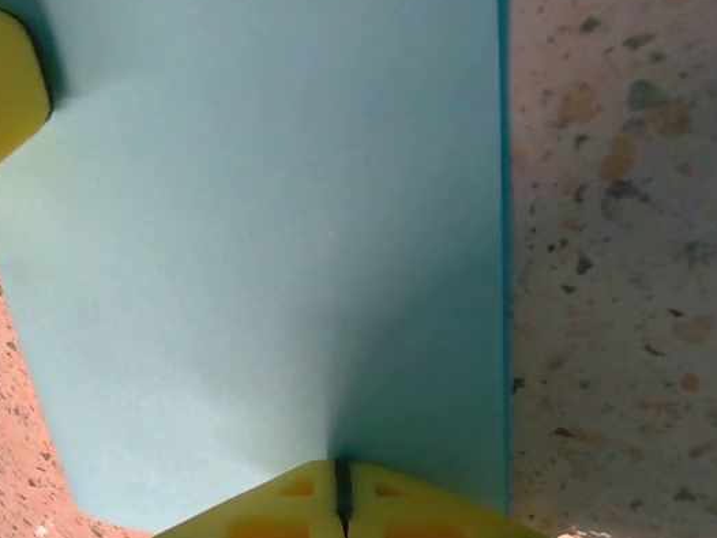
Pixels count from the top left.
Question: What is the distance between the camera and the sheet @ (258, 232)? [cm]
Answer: 7.7

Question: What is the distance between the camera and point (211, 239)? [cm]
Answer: 8.1

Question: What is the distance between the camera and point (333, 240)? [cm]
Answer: 7.3

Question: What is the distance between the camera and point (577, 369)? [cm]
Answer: 6.7

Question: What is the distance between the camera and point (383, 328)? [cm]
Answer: 7.5

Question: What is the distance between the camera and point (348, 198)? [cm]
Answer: 7.0

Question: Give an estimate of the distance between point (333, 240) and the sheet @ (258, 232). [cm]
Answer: 1.2

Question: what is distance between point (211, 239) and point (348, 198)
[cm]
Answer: 2.4

